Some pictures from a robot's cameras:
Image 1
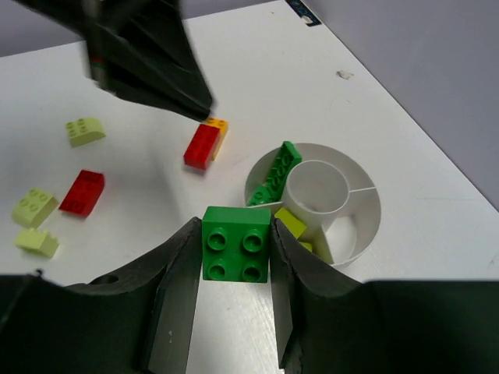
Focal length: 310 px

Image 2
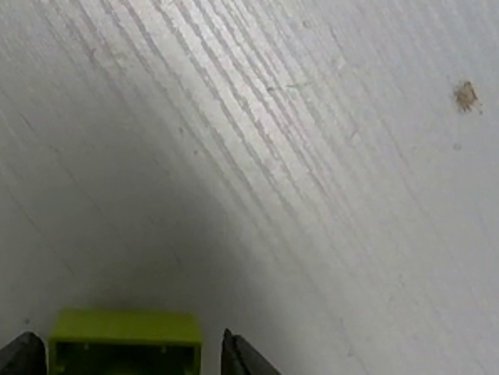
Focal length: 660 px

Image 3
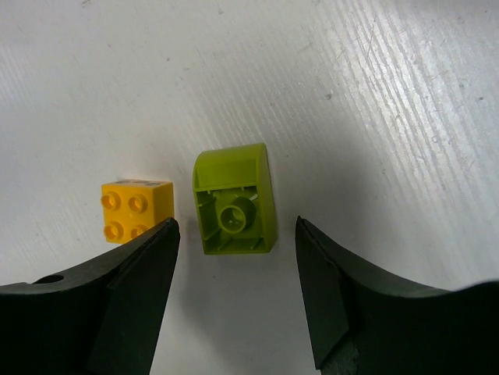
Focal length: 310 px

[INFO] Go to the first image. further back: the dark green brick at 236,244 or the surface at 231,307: The surface at 231,307.
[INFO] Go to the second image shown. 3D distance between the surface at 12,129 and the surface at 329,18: 0.074 metres.
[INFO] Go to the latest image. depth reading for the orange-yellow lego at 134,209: 0.153 metres.
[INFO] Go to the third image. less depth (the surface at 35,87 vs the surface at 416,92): The surface at 416,92.
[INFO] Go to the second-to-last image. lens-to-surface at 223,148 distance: 0.152 metres.
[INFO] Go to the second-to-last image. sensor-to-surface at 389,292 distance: 0.163 metres.
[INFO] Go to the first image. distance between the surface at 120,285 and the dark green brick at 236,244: 0.074 metres.
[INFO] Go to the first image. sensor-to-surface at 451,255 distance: 0.399 metres.
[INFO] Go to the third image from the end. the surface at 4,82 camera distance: 0.512 metres.
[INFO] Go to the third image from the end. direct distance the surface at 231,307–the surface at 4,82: 0.532 metres.
